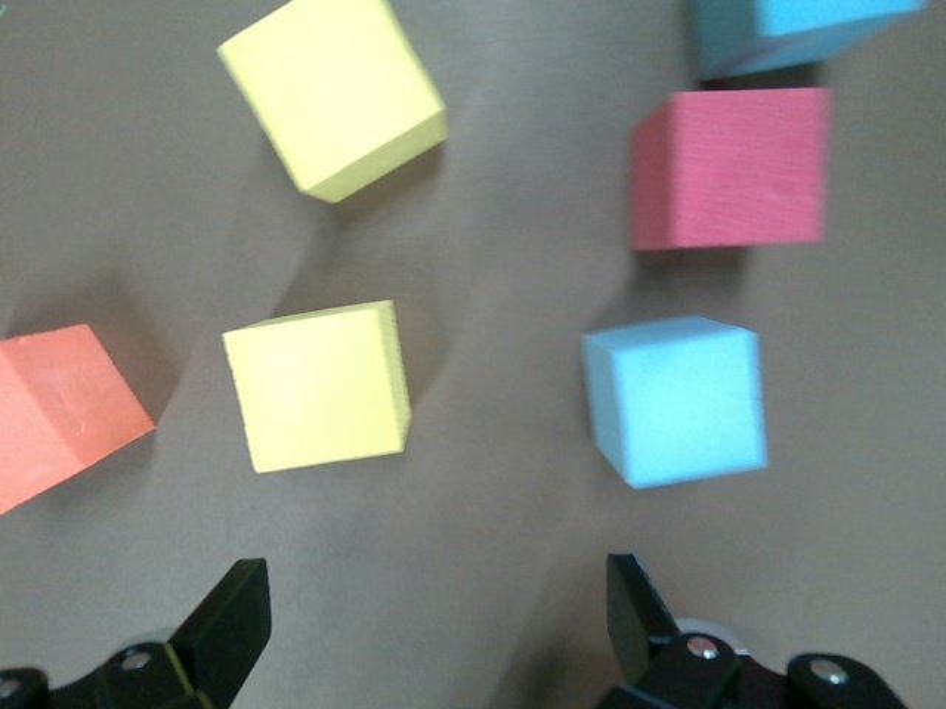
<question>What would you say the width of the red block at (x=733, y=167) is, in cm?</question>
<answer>roughly 8.2 cm</answer>
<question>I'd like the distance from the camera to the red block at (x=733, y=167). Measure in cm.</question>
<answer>That's 22.6 cm.</answer>
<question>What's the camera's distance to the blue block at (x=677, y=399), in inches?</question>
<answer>Roughly 9.5 in from the viewpoint.</answer>
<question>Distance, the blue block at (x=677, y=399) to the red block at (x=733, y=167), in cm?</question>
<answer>roughly 9.6 cm</answer>
